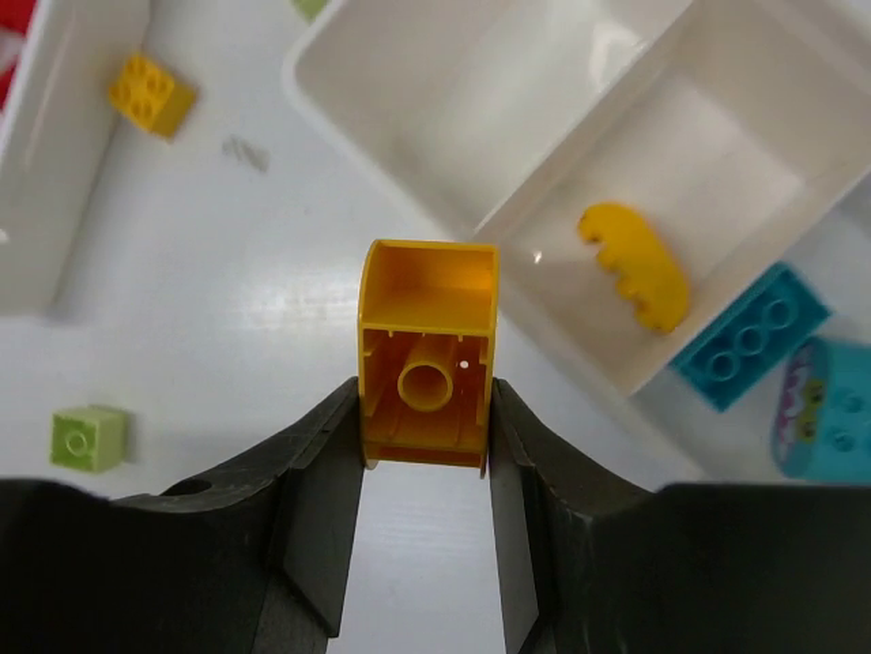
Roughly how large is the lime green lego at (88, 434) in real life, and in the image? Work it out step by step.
Physical size ≈ 3.6 cm
Edge pixels: (86, 470), (91, 406)
Apparent size = √((91 − 86)² + (470 − 406)²) = 64 px
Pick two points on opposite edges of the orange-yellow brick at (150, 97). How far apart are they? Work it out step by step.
Physical size ≈ 3.2 cm
Edge pixels: (133, 123), (166, 73)
Apparent size = √((166 − 133)² + (123 − 73)²) = 60 px
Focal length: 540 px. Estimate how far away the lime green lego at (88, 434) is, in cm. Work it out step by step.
Distance = focal length × physical size ÷ apparent size = 540 × 3.6 ÷ 64 = 30.4 cm
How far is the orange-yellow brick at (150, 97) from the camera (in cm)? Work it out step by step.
Distance = focal length × physical size ÷ apparent size = 540 × 3.2 ÷ 60 = 28.8 cm
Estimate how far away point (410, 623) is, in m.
0.292
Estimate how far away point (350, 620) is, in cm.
29.8
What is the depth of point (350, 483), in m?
0.118
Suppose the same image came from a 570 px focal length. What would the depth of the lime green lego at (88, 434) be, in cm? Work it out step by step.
Distance = focal length × physical size ÷ apparent size = 570 × 3.6 ÷ 64 = 32.1 cm
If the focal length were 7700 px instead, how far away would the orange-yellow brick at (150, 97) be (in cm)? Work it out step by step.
Distance = focal length × physical size ÷ apparent size = 7700 × 3.2 ÷ 60 = 410.7 cm
